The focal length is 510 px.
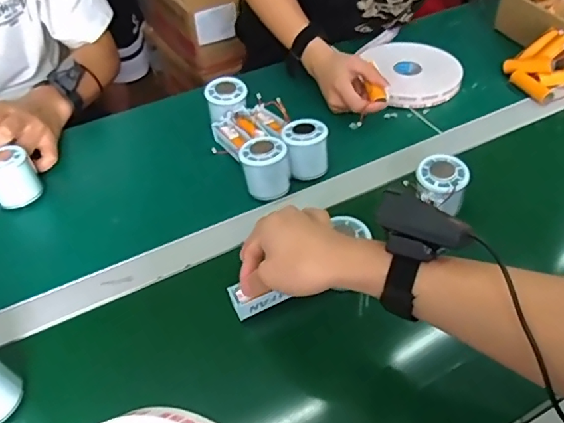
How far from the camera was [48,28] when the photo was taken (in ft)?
2.847

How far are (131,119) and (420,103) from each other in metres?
0.436

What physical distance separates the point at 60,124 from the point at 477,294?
62.5 centimetres

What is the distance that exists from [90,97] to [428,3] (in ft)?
3.451

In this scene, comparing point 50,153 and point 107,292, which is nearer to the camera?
point 107,292

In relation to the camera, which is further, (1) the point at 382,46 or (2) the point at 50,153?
(1) the point at 382,46

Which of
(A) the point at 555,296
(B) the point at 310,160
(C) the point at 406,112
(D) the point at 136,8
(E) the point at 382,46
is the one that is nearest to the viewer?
(A) the point at 555,296

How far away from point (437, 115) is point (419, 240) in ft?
1.361

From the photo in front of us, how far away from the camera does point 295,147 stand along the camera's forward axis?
0.613m

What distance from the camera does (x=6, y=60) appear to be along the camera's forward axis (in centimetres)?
86.2

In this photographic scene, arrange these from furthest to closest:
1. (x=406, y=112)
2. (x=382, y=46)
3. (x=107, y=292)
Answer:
(x=382, y=46) > (x=406, y=112) > (x=107, y=292)

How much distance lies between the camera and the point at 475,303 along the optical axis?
36.0 centimetres

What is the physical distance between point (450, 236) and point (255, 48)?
29.61 inches

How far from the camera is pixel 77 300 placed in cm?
54.3

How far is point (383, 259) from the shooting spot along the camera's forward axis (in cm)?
38.8

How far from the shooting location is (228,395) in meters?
0.657

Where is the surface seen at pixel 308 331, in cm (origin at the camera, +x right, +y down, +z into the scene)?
(3.0, 13.2, 55.6)

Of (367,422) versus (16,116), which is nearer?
(367,422)

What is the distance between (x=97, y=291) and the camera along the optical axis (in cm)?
55.0

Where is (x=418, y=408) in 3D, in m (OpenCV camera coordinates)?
(0.151, 0.216, 0.551)

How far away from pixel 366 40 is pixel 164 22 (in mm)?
635

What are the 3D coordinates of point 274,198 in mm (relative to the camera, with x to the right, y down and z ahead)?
(-8, -16, 622)

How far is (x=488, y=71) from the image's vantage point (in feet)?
2.605
